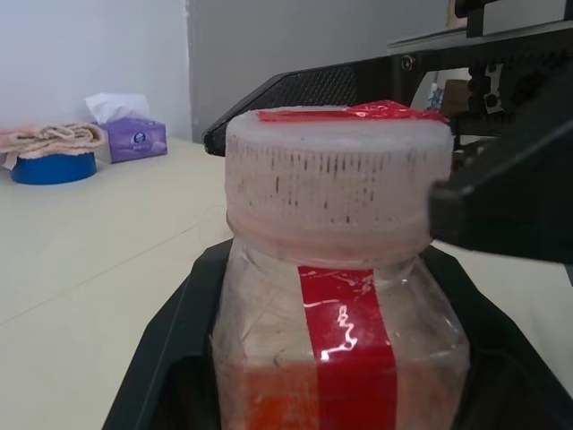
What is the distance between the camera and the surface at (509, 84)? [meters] about 0.096 m
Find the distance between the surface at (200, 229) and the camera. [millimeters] about 410 mm
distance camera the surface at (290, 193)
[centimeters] about 5.7 cm
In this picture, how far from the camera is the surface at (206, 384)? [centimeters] about 6.0 cm
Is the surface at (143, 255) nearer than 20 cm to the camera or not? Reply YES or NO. NO
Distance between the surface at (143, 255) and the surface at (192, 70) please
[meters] about 0.654 m
